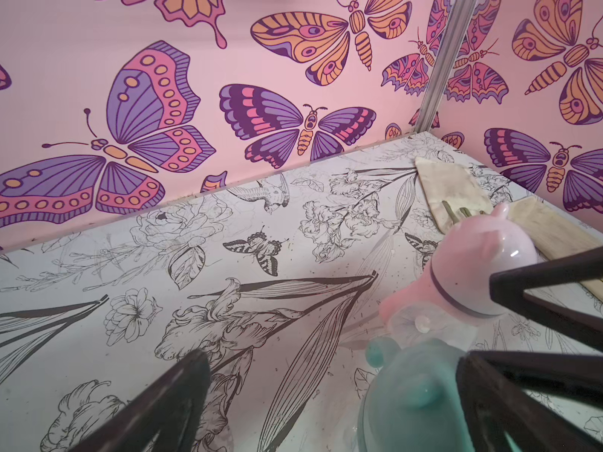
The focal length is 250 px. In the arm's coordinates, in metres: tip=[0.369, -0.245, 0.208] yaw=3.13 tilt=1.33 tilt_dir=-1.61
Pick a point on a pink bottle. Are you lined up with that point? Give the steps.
Pink bottle: pixel (485, 245)
Going straight down, the gripper lands: below the image
Offset right in the image ≈ 0.107 m
Offset up in the image ≈ 0.082 m
Image right, in the arm's axes = (cos(yaw), sin(yaw)) = (cos(3.13), sin(3.13)) = (-1.000, 0.012)
Image up, in the arm's axes = (-sin(yaw), cos(yaw)) = (-0.012, -1.000)
Move = offset right × image right + offset up × image up = 0.107 × (-1.000, 0.012) + 0.082 × (-0.012, -1.000) = (-0.108, -0.081) m
New position = tip + move = (0.369, -0.245) + (-0.108, -0.081) = (0.261, -0.326) m
Distance to move = √((-0.108)² + (-0.081)²) = 0.135 m
Lined up (within 0.02 m)? 0.135 ≥ 0.02, so no
